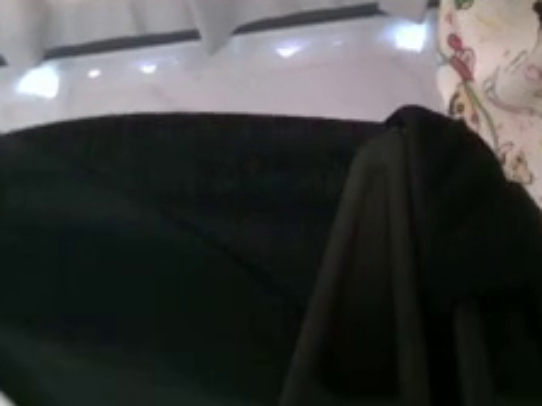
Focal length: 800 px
Question: Please tell me the depth of the spot at pixel (322, 49) as seen from the camera.
Answer: 5.3 feet

Question: The spot at pixel (1, 18) is how far from the camera?
Answer: 5.2 feet

Question: Estimate the true distance between the spot at pixel (200, 6) and the spot at pixel (268, 1).
Answer: 0.5 feet

Question: I want to know how far the spot at pixel (268, 1) is from the camera.
Answer: 5.4 feet

Question: What's the camera depth reading for the spot at pixel (200, 6)?
Answer: 5.1 feet

Question: Distance of the spot at pixel (1, 18) relative to the spot at pixel (322, 49)?
Answer: 2.1 feet

